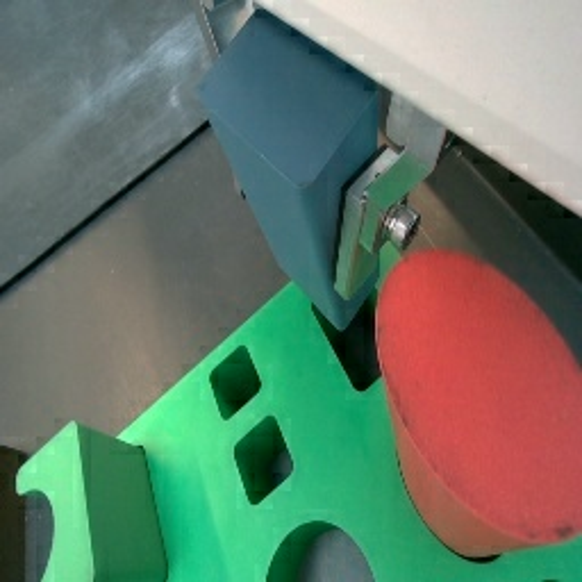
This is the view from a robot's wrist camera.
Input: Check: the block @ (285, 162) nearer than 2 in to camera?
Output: No.
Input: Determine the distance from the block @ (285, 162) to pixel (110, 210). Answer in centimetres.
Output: 35.4 cm.
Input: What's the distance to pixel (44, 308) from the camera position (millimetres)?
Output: 368 mm.
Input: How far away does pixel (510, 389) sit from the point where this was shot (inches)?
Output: 2.8 in.
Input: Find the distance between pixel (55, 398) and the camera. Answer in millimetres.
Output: 318 mm.
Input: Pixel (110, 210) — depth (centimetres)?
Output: 39.3 cm.
